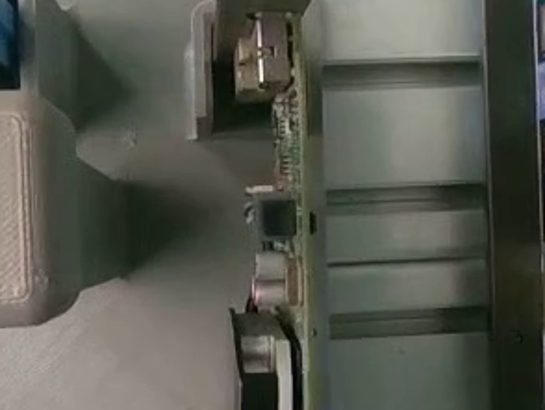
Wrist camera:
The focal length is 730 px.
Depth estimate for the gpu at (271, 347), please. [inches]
about 6 inches
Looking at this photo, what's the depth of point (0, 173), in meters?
about 0.09 meters
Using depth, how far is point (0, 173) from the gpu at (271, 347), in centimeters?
about 8 centimeters
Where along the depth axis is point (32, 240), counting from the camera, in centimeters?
about 9 centimeters
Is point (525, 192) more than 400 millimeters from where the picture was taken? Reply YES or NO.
NO
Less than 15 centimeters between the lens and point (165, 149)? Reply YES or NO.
NO
